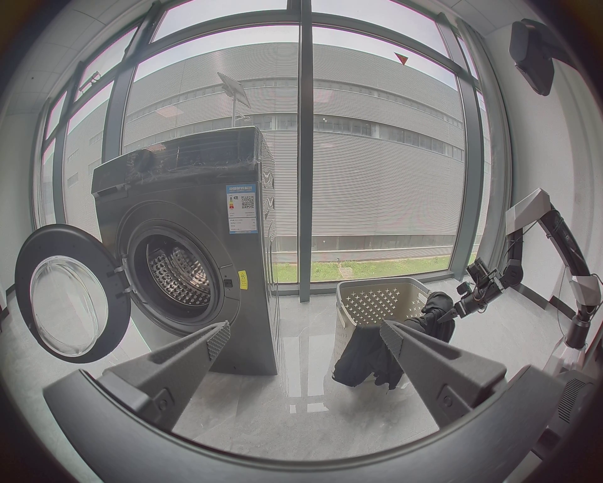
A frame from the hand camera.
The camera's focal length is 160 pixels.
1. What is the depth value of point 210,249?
379 millimetres
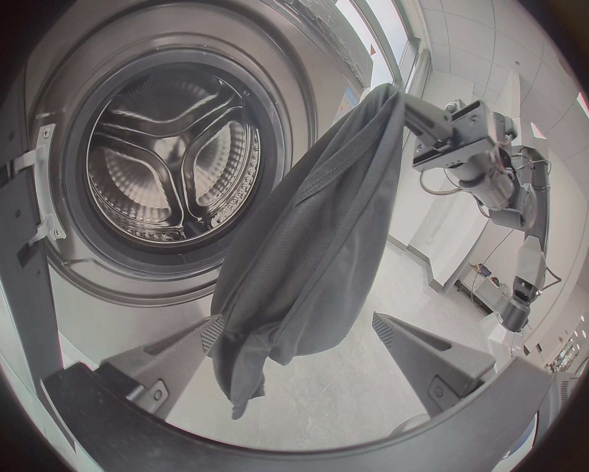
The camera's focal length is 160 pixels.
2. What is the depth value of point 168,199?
398 millimetres
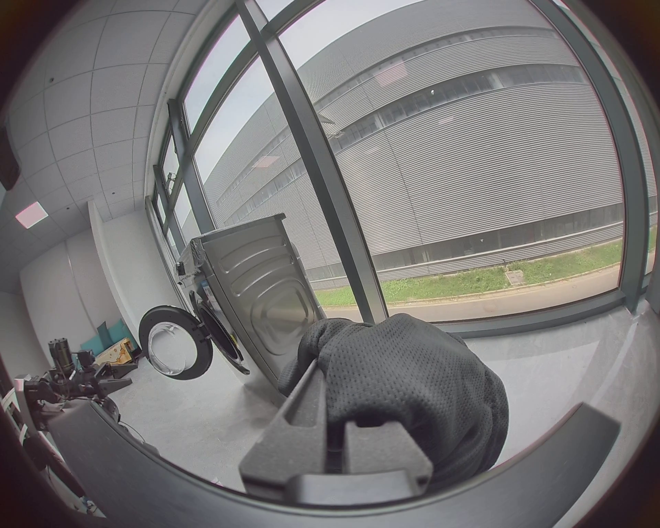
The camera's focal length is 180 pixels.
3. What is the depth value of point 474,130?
453 millimetres
